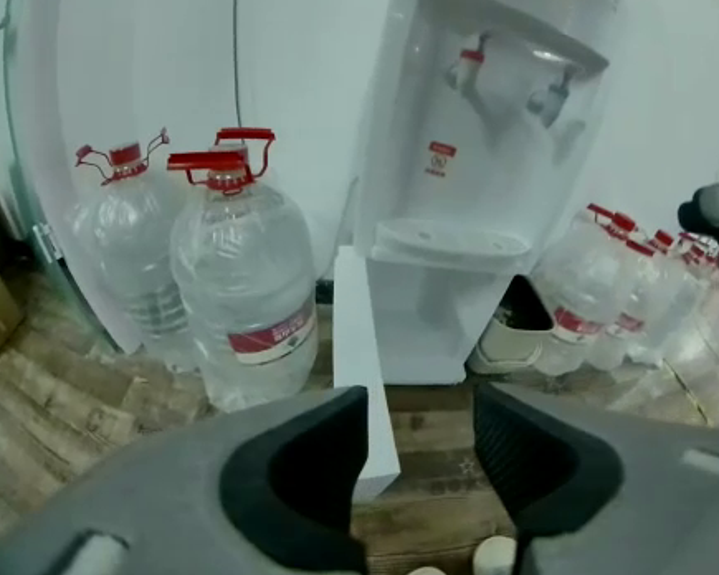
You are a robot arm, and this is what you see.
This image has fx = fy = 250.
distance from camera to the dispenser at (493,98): 221 millimeters.
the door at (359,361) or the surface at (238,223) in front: The door at (359,361).
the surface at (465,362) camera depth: 653 millimeters.
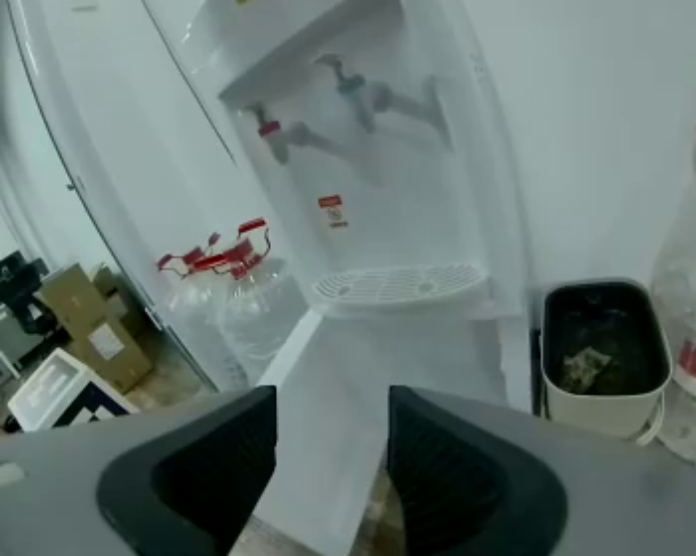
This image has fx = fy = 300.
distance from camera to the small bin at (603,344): 447 millimeters.
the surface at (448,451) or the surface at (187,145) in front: The surface at (448,451).
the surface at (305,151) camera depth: 335 millimeters.
